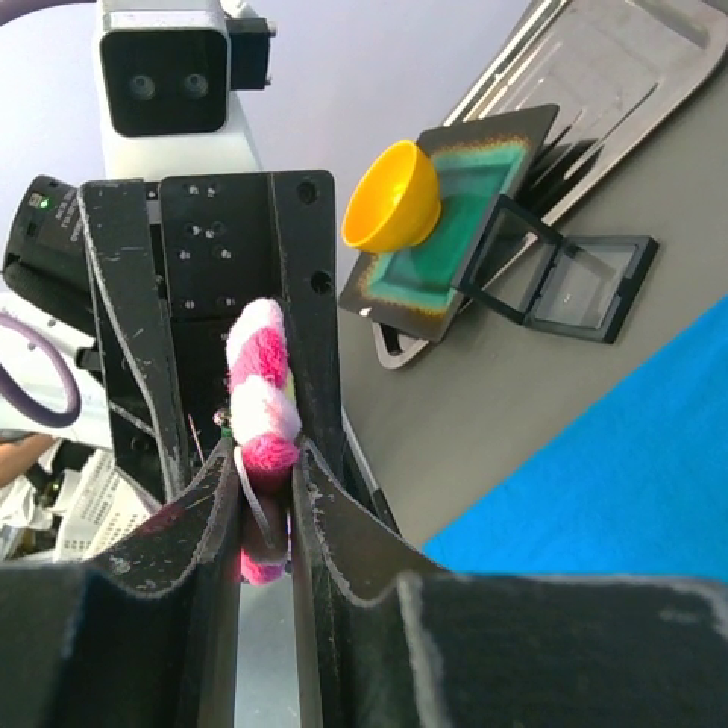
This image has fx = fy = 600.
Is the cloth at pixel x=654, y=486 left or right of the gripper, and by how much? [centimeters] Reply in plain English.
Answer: Seen from the wrist camera, the cloth at pixel x=654, y=486 is offset from the fingertips by 19.6 cm to the right.
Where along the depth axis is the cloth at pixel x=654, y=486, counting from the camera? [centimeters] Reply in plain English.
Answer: The distance from the camera to the cloth at pixel x=654, y=486 is 30.6 cm.
